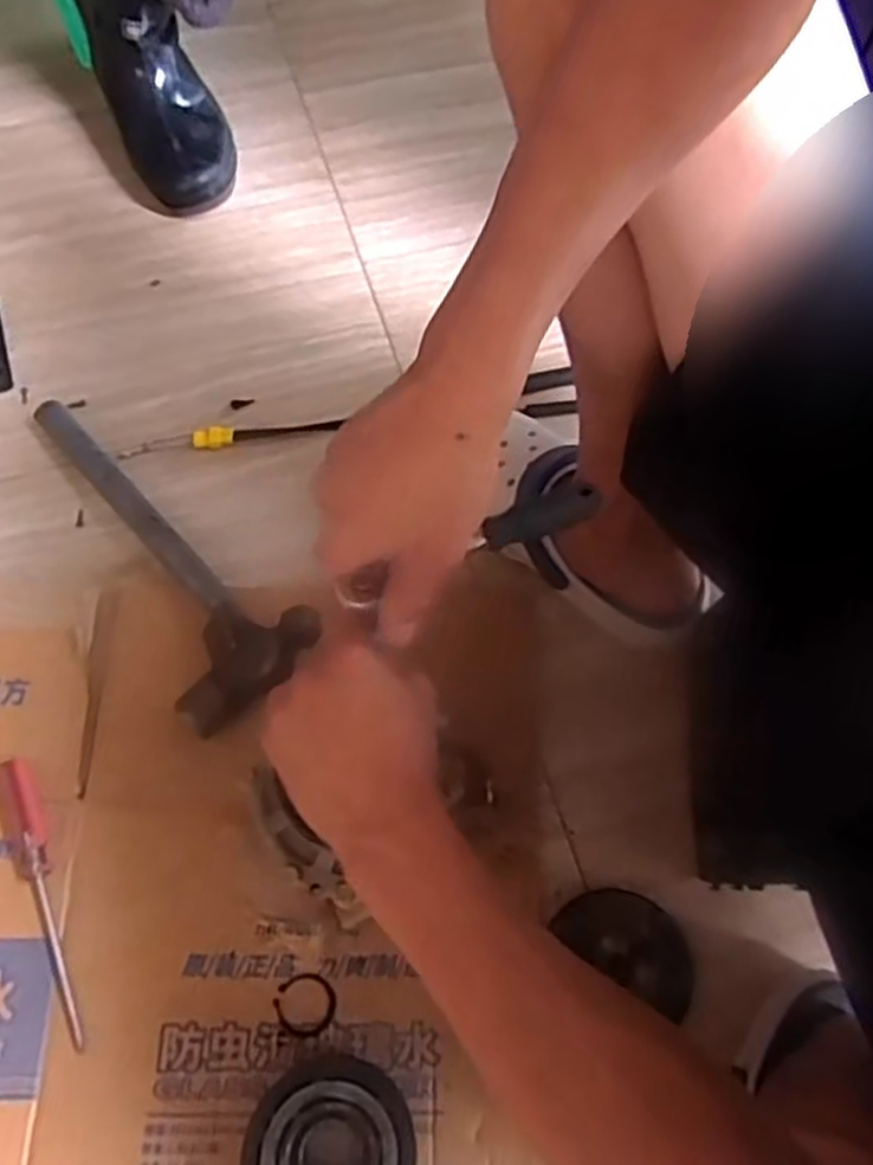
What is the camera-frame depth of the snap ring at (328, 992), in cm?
58.3
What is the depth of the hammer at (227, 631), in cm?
68.7
